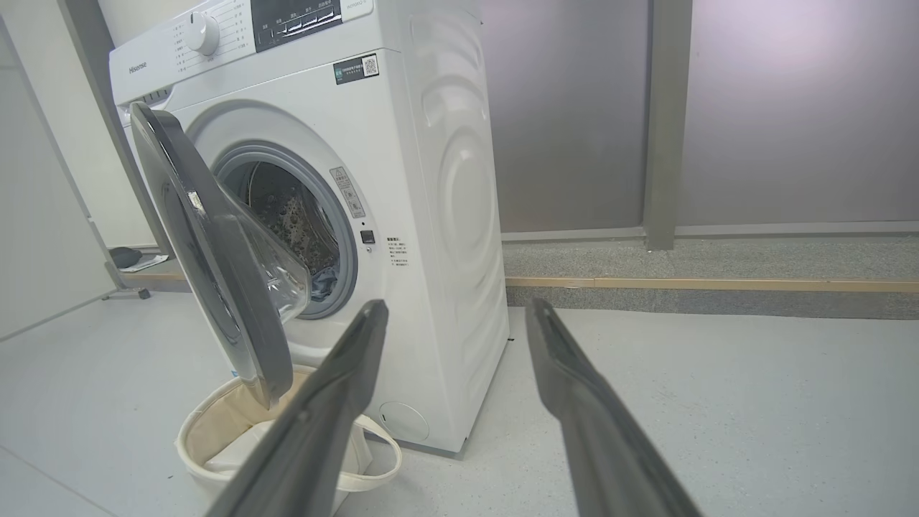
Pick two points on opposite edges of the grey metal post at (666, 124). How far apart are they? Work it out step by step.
Physical span ≈ 10.9 cm
Edges: (648, 124), (684, 125)
Span in pixels = √((684 − 648)² + (125 − 124)²) = 36 px
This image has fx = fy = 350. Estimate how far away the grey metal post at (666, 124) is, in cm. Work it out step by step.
Distance = focal length × physical span ÷ span in pixels = 350 × 10.9 ÷ 36 = 106.0 cm
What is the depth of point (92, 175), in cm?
199.5
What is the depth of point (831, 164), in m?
1.071
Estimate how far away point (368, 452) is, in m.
0.706
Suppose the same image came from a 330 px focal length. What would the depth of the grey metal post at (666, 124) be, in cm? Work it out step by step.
Distance = focal length × physical span ÷ span in pixels = 330 × 10.9 ÷ 36 = 99.9 cm
